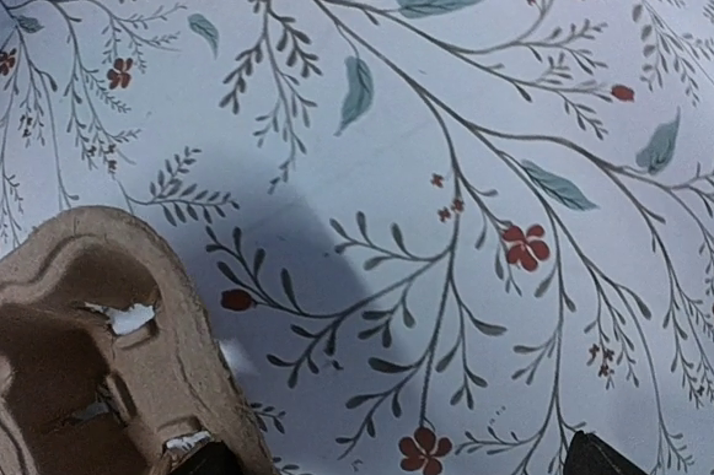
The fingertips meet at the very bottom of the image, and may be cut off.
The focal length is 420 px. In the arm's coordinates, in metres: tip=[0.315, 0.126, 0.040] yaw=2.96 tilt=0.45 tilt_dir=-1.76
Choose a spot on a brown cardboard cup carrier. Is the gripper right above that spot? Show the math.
Brown cardboard cup carrier: at (71, 469)
Going straight down, the gripper lands at: (399, 415)
Gap right in the image ≈ -0.112 m
Gap up in the image ≈ -0.019 m
Image right, in the arm's axes = (cos(yaw), sin(yaw)) = (cos(2.96), sin(2.96)) = (-0.984, 0.181)
Image up, in the arm's axes = (-sin(yaw), cos(yaw)) = (-0.181, -0.984)
Move = gap right × image right + gap up × image up = -0.112 × (-0.984, 0.181) + (-0.019) × (-0.181, -0.984) = (0.114, -0.002) m
Goal = tip + move = (0.315, 0.126) + (0.114, -0.002) = (0.429, 0.124) m
Distance to move = √(0.114² + (-0.002)²) = 0.114 m
Lined up (within 0.02 m)? 0.114 ≥ 0.02, so no
